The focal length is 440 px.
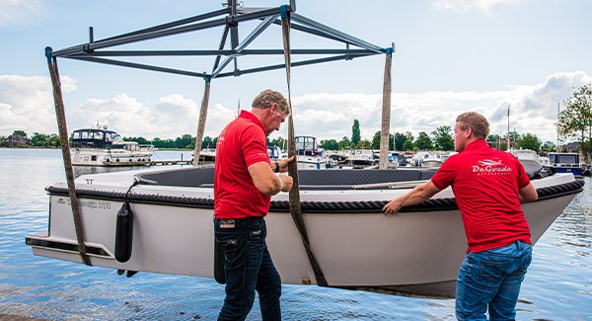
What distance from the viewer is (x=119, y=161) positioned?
46406mm

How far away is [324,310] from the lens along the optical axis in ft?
15.9

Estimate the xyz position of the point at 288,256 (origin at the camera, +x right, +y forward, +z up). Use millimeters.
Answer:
(-64, 3801, -833)

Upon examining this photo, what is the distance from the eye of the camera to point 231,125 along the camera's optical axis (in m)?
2.74

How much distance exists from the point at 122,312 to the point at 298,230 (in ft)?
7.91

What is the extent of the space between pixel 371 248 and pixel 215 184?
4.94 feet

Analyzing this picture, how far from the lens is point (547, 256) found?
7.85 m

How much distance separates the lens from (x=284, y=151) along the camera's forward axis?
108ft

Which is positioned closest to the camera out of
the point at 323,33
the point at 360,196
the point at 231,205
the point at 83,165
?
the point at 231,205

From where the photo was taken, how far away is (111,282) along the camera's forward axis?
602cm

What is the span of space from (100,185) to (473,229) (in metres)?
3.50

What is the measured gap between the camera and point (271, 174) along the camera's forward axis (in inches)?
97.0

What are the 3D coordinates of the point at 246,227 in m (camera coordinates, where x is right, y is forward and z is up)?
(-0.31, 2.69, -0.41)

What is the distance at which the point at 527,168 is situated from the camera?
428 cm

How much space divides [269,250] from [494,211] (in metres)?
1.87

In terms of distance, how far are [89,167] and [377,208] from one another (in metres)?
44.7

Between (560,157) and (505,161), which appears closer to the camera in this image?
(505,161)

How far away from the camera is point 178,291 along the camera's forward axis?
18.2 feet

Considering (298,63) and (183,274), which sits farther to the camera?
(298,63)

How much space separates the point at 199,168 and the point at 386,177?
97.6 inches

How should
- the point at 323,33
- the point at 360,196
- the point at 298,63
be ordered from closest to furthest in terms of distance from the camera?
the point at 360,196 → the point at 323,33 → the point at 298,63

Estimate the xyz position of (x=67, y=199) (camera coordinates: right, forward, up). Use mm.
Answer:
(-2374, 4539, -400)
